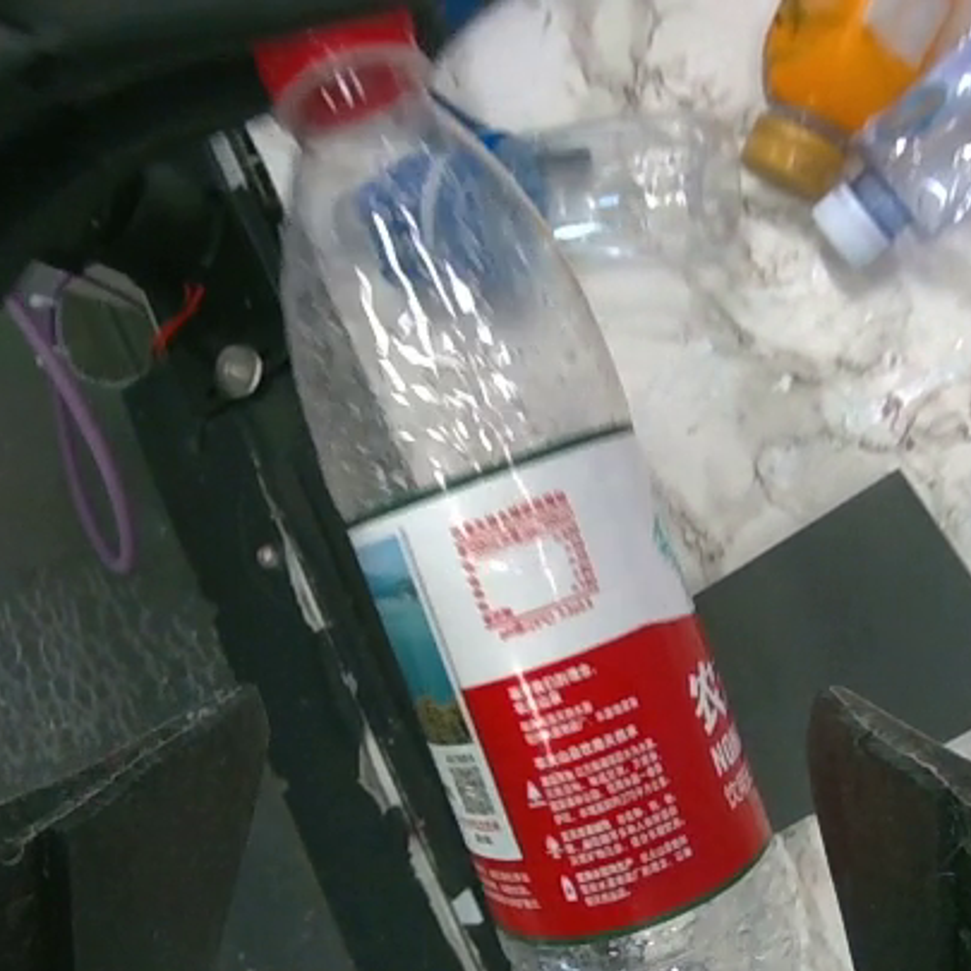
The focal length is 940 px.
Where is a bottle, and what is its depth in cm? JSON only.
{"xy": [478, 454], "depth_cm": 16.9}
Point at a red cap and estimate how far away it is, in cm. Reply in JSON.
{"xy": [356, 94], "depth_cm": 17.8}
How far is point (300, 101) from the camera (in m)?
0.18
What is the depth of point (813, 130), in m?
0.37
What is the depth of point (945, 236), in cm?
38.6
